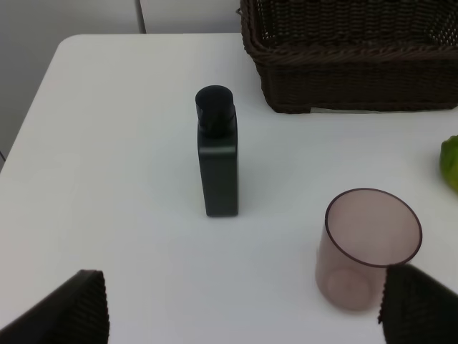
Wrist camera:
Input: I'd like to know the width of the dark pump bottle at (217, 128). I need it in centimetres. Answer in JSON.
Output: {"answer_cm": 3.1}
